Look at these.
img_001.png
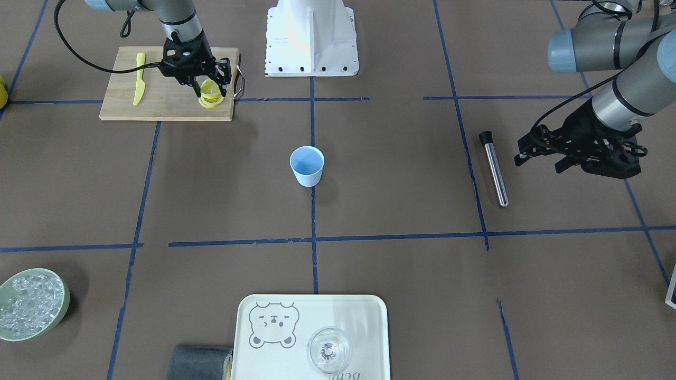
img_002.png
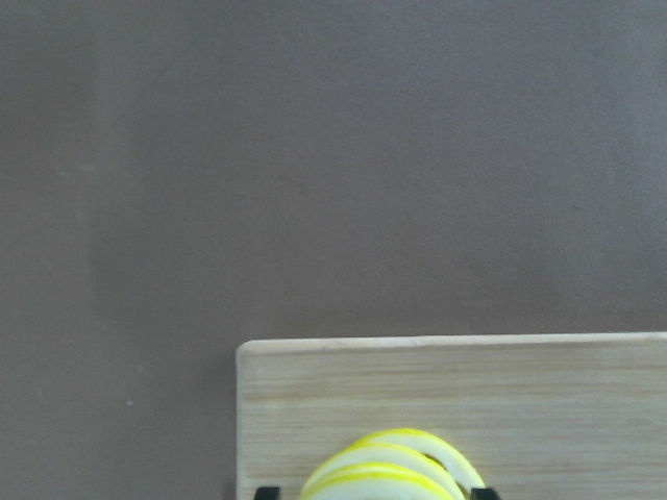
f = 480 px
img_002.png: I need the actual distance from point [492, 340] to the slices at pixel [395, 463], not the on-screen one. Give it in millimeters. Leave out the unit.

59

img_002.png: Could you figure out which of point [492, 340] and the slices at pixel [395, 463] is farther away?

point [492, 340]

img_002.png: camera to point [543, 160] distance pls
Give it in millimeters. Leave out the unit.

195

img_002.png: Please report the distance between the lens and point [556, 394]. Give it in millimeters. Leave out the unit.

173

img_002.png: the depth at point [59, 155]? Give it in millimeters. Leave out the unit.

209

